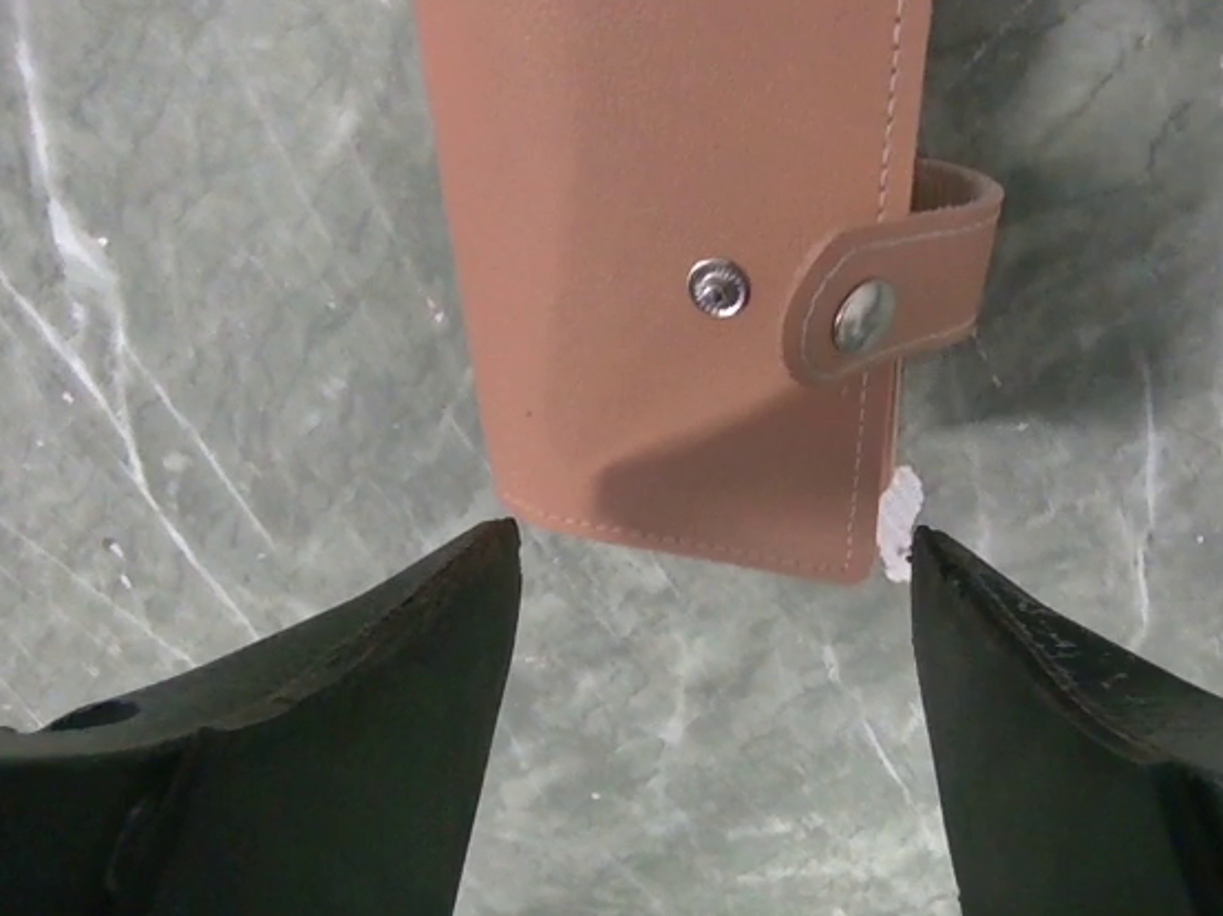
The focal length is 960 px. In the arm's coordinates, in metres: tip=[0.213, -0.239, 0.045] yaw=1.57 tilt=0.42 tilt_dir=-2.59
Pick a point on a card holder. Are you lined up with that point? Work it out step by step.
Card holder: at (711, 237)
Spot straight below the gripper: (723, 522)
Gap right in the picture ≈ -0.001 m
Gap up in the picture ≈ 0.047 m
Picture right, in the arm's axes = (cos(yaw), sin(yaw)) = (cos(1.57), sin(1.57)) = (0.001, 1.000)
Picture up, in the arm's axes = (-sin(yaw), cos(yaw)) = (-1.000, 0.001)
Move = gap right * picture right + gap up * picture up = -0.001 * (0.001, 1.000) + 0.047 * (-1.000, 0.001) = (-0.047, -0.001) m
New position = tip + move = (0.213, -0.239) + (-0.047, -0.001) = (0.166, -0.240) m
Distance to move = sqrt((-0.047)^2 + (-0.001)^2) = 0.047 m
Lined up (within 0.02 m)? 0.047 >= 0.02, so no
